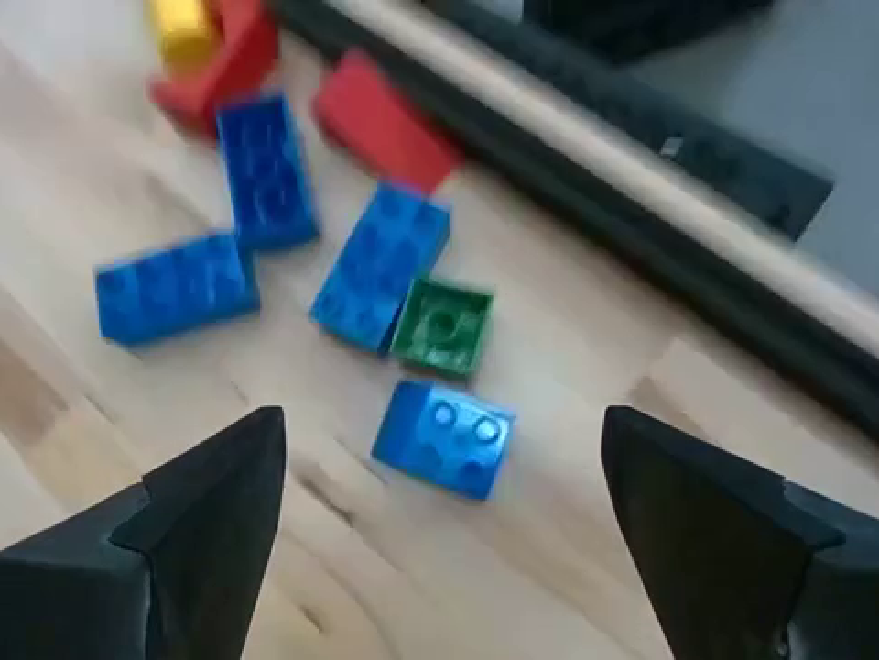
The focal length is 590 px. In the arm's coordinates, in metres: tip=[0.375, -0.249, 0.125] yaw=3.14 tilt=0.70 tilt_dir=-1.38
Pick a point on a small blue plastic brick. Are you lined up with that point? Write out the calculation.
Small blue plastic brick: pixel (444, 437)
Where the gripper would land if lowered straight down: (465, 480)
Error right in the image ~ -0.006 m
Error up in the image ~ 0.015 m
Image right, in the arm's axes = (cos(yaw), sin(yaw)) = (cos(3.14), sin(3.14)) = (-1.000, 0.002)
Image up, in the arm's axes = (-sin(yaw), cos(yaw)) = (-0.002, -1.000)
Move = error right * image right + error up * image up = -0.006 * (-1.000, 0.002) + 0.015 * (-0.002, -1.000) = (0.006, -0.015) m
New position = tip + move = (0.375, -0.249) + (0.006, -0.015) = (0.381, -0.264) m
Length of the move = sqrt(0.006**2 + (-0.015)**2) = 0.016 m
Lined up (within 0.02 m)? 0.016 < 0.02, so yes
